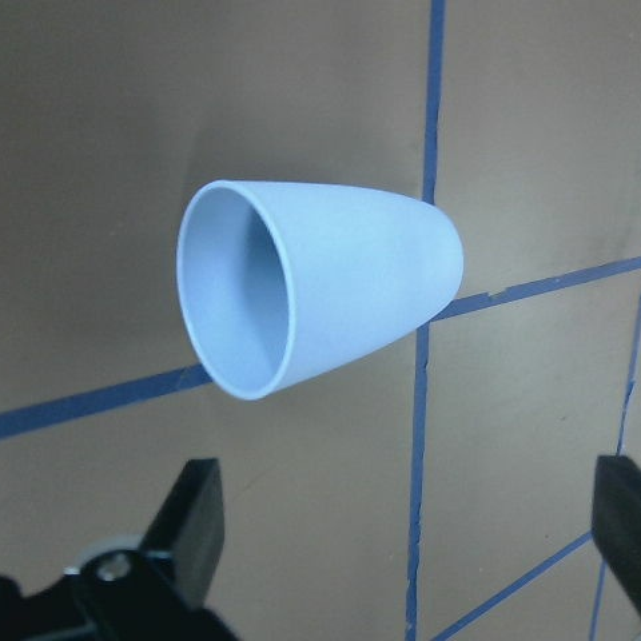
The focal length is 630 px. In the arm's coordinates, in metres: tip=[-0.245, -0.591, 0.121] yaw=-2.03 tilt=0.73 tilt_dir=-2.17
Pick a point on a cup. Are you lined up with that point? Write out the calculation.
Cup: pixel (302, 277)
Where the gripper would land if lowered straight down: (193, 349)
Offset right in the picture ≈ 0.015 m
Offset up in the picture ≈ 0.037 m
Picture right, in the arm's axes = (cos(yaw), sin(yaw)) = (cos(-2.03), sin(-2.03)) = (-0.443, -0.896)
Picture up, in the arm's axes = (-sin(yaw), cos(yaw)) = (0.896, -0.443)
Move = offset right * picture right + offset up * picture up = 0.015 * (-0.443, -0.896) + 0.037 * (0.896, -0.443) = (0.027, -0.030) m
Target = tip + move = (-0.245, -0.591) + (0.027, -0.030) = (-0.218, -0.621) m
Length of the move = sqrt(0.027^2 + (-0.030)^2) = 0.040 m
Lined up (within 0.02 m)? 0.040 >= 0.02, so no
